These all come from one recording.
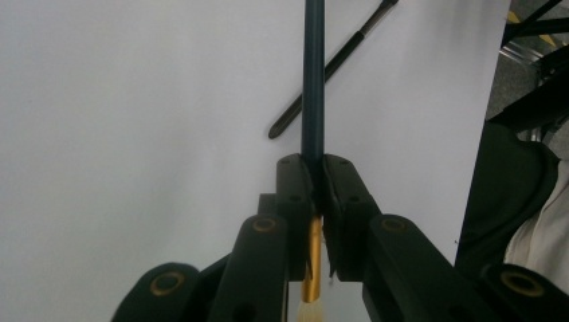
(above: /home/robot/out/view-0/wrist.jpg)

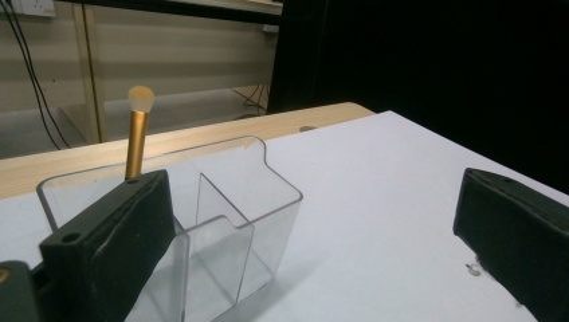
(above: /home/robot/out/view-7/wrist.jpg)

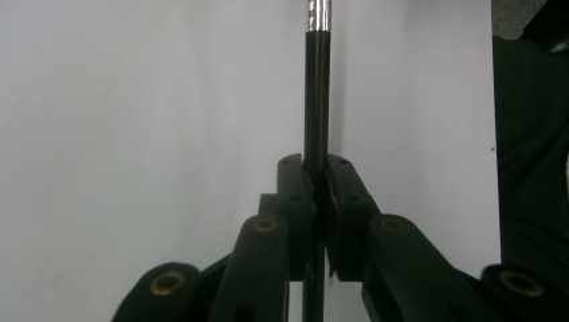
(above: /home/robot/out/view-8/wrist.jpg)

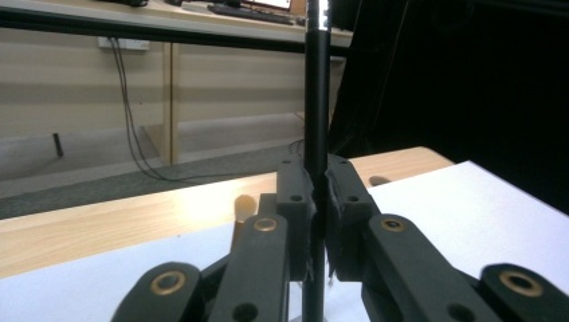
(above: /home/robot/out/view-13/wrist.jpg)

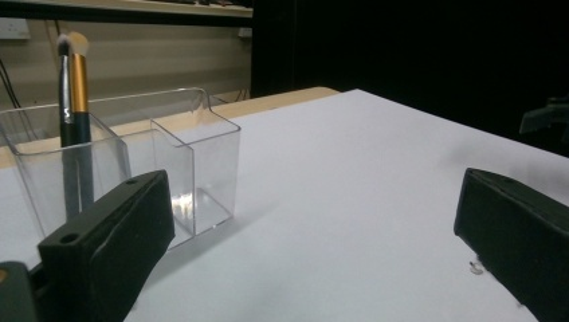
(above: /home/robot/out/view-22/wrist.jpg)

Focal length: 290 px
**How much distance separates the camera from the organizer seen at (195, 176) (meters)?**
Measured from the camera, the organizer seen at (195, 176) is 0.203 m away.

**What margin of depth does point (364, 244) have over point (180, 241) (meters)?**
From the camera, point (364, 244) is more distant than point (180, 241) by 0.034 m.

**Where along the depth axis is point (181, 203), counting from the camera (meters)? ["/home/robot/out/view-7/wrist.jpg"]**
The camera's distance to point (181, 203) comes out to 0.202 m.

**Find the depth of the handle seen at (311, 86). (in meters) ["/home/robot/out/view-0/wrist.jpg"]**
Measured from the camera, the handle seen at (311, 86) is 0.089 m away.

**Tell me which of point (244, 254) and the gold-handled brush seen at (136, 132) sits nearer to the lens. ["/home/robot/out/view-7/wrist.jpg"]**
Comparing point (244, 254) with the gold-handled brush seen at (136, 132), the nearer to the camera is the gold-handled brush seen at (136, 132).

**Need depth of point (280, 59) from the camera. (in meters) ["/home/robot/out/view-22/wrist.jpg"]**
Point (280, 59) sits 1.522 m from the camera.

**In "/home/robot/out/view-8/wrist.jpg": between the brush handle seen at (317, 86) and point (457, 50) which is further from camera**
Of the pair the brush handle seen at (317, 86) and point (457, 50), the one farther out is point (457, 50).

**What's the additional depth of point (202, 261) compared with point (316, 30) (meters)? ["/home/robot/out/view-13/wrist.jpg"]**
Point (202, 261) sits deeper in the scene than point (316, 30), by 0.184 m.

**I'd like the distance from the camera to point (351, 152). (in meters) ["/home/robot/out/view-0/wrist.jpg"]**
The estimated depth of point (351, 152) from the camera is 0.196 m.

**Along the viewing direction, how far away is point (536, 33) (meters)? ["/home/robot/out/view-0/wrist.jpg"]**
The scene depth at point (536, 33) is 1.064 m.

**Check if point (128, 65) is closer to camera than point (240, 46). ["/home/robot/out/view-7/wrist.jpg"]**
yep

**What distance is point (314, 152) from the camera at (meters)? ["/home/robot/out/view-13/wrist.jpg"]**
The camera's distance to point (314, 152) comes out to 0.097 m.

